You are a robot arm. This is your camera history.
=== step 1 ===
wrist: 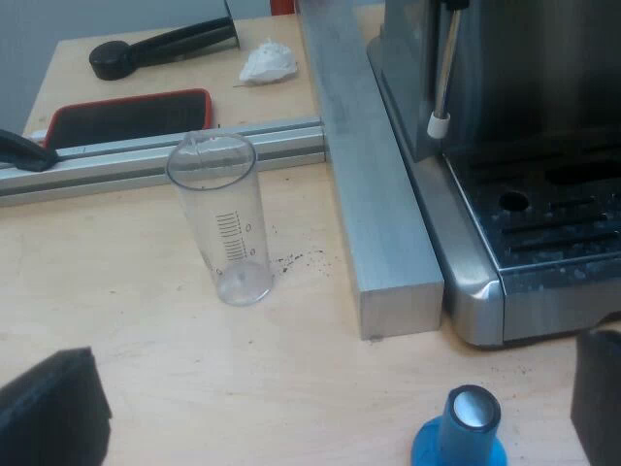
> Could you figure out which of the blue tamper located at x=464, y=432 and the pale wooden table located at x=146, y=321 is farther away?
The pale wooden table.
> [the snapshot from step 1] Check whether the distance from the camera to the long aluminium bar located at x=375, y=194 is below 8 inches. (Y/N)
N.
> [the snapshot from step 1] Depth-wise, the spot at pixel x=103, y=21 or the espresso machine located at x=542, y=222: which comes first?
The espresso machine located at x=542, y=222.
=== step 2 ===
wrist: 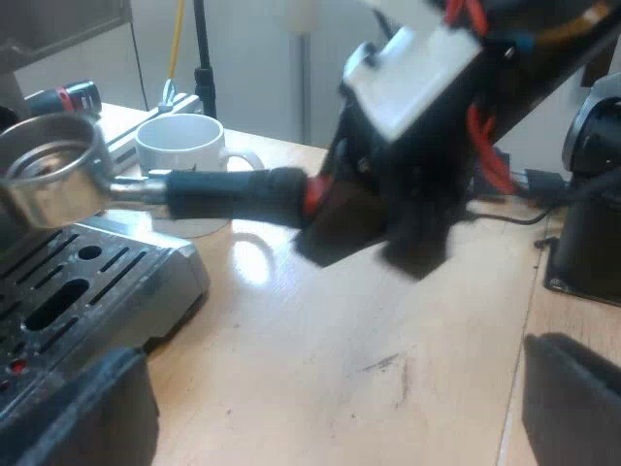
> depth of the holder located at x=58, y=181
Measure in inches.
12.1 inches.
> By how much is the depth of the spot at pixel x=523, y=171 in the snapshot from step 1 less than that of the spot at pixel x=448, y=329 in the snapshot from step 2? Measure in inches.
2.8 inches.
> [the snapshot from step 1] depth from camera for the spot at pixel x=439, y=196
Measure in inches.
15.6 inches.
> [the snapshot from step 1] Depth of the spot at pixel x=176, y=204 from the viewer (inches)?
19.3 inches.
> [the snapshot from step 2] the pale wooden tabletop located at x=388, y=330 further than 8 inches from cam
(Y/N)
Y.
